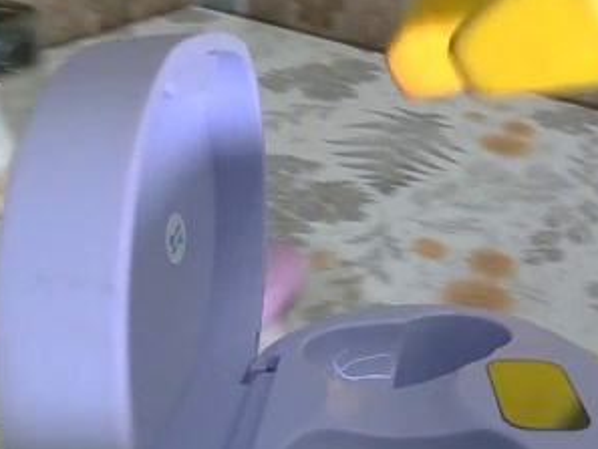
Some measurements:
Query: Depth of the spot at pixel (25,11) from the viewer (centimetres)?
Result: 45.0 cm.
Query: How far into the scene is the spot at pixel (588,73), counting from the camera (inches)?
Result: 5.9 in.
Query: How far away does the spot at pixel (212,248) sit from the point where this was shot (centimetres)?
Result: 9.7 cm.
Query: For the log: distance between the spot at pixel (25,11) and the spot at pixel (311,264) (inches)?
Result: 8.2 in.
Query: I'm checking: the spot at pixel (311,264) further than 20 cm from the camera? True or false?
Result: True.
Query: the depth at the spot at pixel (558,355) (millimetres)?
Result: 85 mm.
